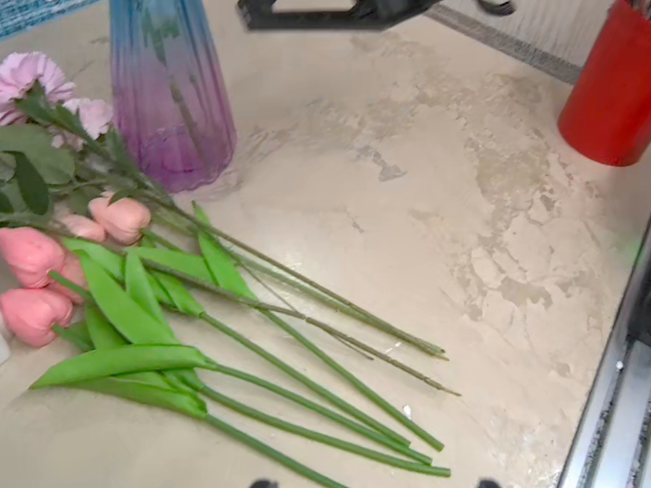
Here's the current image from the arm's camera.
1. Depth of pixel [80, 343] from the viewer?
Around 37.4 centimetres.
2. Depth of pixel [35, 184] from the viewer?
Around 43.3 centimetres.
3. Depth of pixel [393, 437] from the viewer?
Around 35.5 centimetres.
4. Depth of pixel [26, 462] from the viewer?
Around 34.0 centimetres.
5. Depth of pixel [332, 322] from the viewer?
Around 41.2 centimetres.
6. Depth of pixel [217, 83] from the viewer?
Around 44.6 centimetres.
